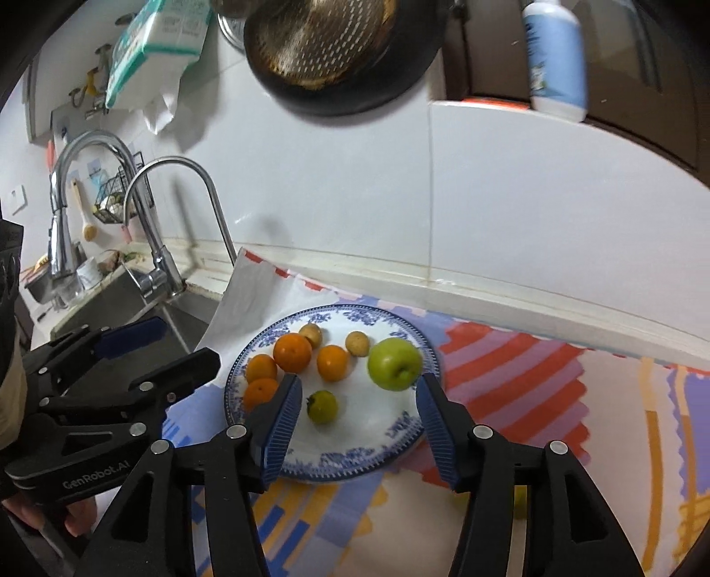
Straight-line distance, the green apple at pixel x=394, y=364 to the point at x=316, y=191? 22.7 cm
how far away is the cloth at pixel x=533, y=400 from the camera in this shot 21.9 cm
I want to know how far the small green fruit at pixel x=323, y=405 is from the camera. 22.2 cm
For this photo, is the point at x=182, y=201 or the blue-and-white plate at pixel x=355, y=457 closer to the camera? the blue-and-white plate at pixel x=355, y=457
